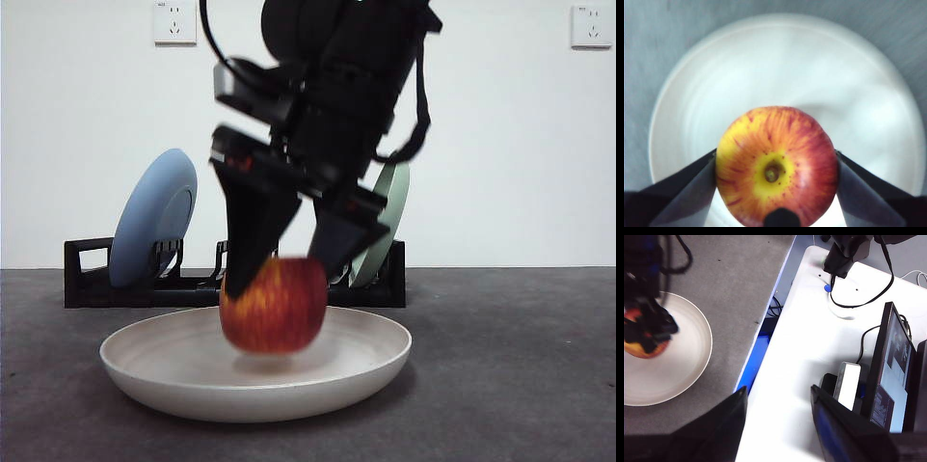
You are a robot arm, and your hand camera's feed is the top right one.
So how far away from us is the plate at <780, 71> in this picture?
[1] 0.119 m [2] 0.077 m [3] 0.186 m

3

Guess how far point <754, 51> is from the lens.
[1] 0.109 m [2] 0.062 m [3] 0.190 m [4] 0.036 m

3

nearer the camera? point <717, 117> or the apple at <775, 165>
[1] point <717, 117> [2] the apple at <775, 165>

2

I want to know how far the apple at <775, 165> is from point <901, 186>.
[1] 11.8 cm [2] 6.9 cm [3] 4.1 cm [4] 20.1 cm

1

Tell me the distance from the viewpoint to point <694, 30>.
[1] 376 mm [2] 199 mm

2

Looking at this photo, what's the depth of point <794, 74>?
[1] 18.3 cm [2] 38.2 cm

1

